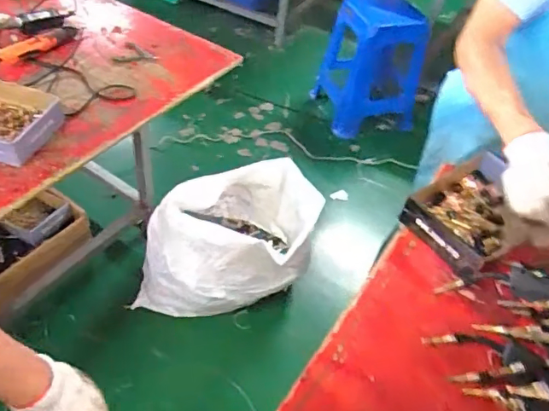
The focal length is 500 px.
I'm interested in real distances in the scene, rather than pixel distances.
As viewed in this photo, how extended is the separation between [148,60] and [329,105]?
1.272 metres

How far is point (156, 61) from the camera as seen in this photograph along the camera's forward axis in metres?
1.258

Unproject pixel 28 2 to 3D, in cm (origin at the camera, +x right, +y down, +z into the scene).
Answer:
(-75.7, -62.3, 145.9)

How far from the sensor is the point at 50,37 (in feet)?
4.056

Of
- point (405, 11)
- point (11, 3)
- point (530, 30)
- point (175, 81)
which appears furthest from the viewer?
point (405, 11)

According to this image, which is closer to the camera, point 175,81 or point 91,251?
point 175,81

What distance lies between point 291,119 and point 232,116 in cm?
28.2

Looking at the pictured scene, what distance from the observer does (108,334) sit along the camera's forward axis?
156.1 centimetres

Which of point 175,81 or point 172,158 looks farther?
point 172,158

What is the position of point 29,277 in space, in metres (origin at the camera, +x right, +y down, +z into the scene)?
(-0.763, 0.224, 1.541)

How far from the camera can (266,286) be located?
4.989 feet

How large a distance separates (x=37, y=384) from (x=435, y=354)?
0.578 m

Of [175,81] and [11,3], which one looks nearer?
[175,81]

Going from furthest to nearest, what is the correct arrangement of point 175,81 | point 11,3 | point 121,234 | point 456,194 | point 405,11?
point 405,11 → point 121,234 → point 11,3 → point 175,81 → point 456,194

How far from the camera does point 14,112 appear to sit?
1066mm

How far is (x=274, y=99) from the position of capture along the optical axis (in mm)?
2439

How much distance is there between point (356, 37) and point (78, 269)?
153.6 centimetres

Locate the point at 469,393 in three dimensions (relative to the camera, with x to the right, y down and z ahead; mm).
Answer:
(282, 272, 776)

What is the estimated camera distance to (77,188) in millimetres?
1931

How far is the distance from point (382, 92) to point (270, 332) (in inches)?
51.85

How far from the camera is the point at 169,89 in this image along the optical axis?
1.241m

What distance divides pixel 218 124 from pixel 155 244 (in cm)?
99.8

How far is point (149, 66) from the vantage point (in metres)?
1.250
